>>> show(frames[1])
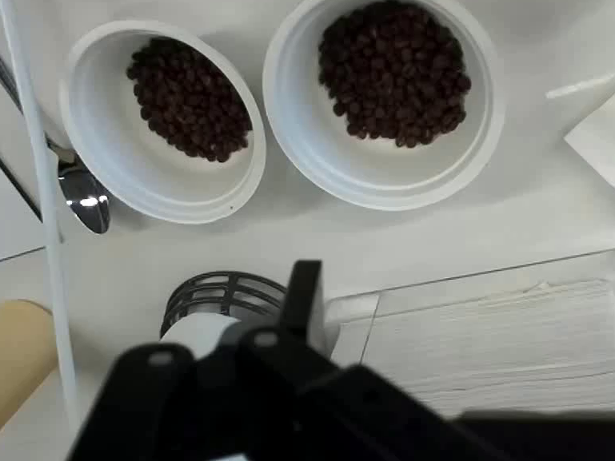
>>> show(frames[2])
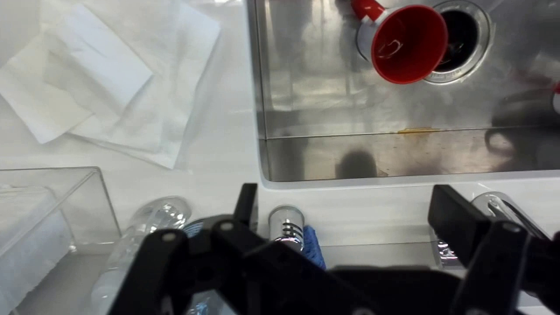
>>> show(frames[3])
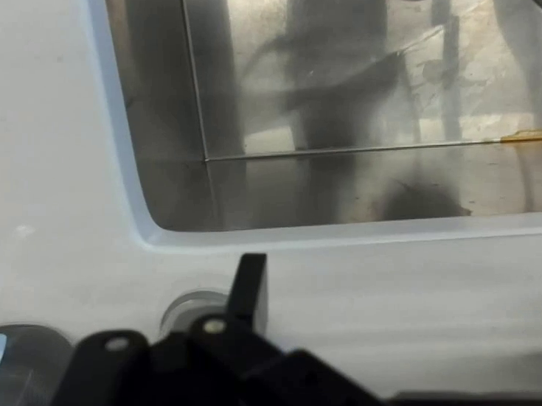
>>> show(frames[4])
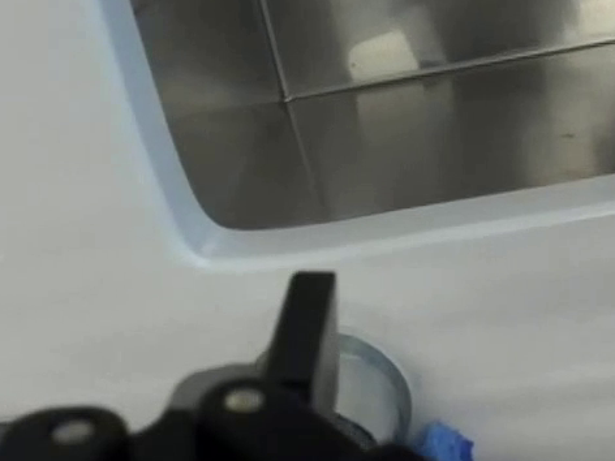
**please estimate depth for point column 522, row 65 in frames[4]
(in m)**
0.378m

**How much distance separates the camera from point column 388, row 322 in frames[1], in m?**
0.494m

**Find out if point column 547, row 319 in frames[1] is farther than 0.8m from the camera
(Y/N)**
N

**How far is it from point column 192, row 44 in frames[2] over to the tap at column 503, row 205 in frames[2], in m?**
0.389m

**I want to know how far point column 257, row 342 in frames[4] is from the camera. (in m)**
0.255m

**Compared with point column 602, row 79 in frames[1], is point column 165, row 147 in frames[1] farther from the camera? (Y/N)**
Y

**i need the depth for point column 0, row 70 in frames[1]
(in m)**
0.456m

